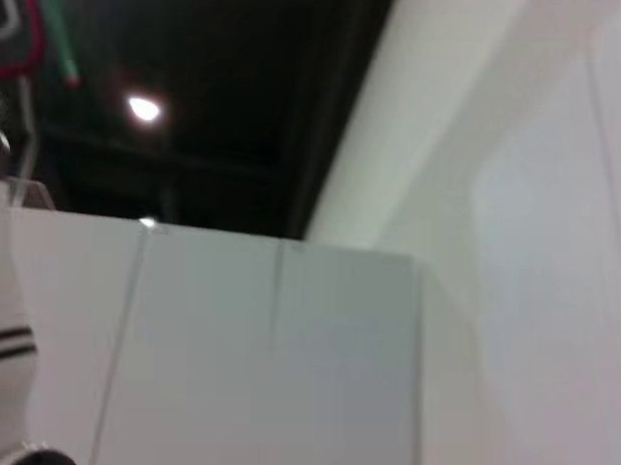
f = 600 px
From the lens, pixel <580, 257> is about 0.75 m away.
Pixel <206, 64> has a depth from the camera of 3.37 m.
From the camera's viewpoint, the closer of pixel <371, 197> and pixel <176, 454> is pixel <176, 454>.
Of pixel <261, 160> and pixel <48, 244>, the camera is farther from pixel <261, 160>.
